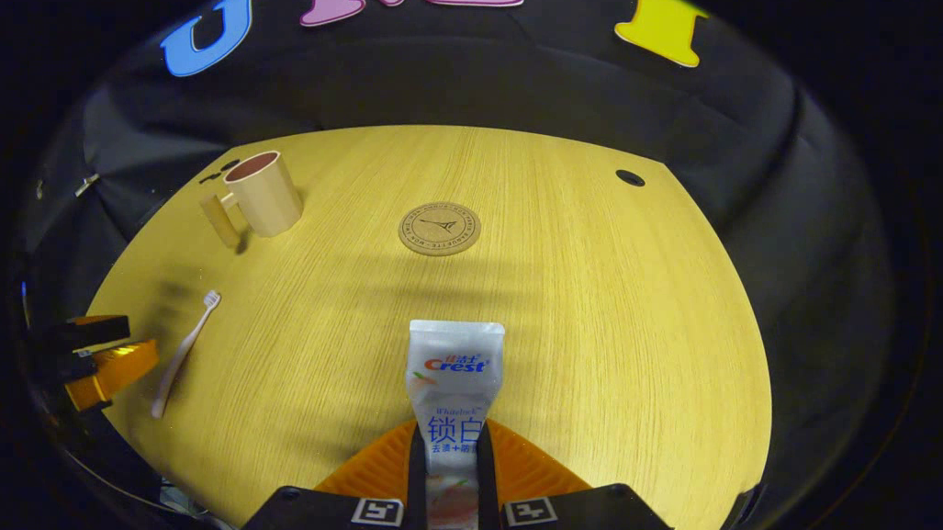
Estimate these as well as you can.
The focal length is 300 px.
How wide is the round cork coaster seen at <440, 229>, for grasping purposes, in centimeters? about 9.2 centimeters
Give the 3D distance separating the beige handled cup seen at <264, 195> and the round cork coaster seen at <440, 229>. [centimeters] about 21.5 centimeters
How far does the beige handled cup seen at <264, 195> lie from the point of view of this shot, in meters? about 0.283 meters
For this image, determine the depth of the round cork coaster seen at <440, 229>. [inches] about 12.8 inches
